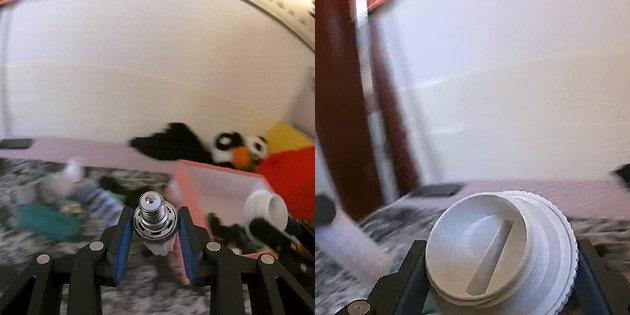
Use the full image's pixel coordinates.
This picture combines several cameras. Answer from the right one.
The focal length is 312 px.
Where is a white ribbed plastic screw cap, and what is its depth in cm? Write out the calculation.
Position in the image: (500, 265)
Edges: (427, 277), (578, 252)
Size in pixels = √((578 − 427)² + (277 − 252)²) = 153 px
Physical size ≈ 4.2 cm
Distance = focal length × physical size / size in pixels = 312 × 4.2 / 153 = 8.6 cm
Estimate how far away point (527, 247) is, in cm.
8.0
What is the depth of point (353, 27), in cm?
165.8
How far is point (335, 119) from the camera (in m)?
1.714
